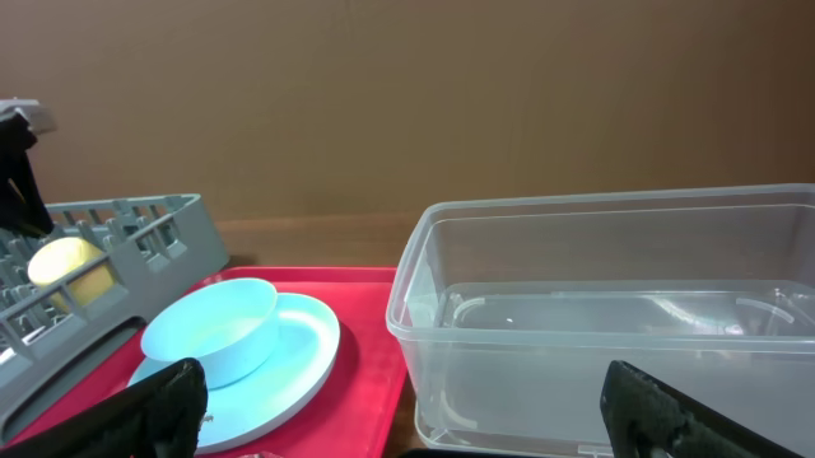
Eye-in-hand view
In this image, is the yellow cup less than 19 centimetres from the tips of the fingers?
No
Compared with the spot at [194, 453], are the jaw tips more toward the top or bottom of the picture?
Top
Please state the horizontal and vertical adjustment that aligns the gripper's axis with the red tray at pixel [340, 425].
4.7 centimetres to the left / 18.6 centimetres down
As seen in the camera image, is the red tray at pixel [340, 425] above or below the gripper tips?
Below
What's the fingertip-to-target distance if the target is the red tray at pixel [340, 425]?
23.9 centimetres
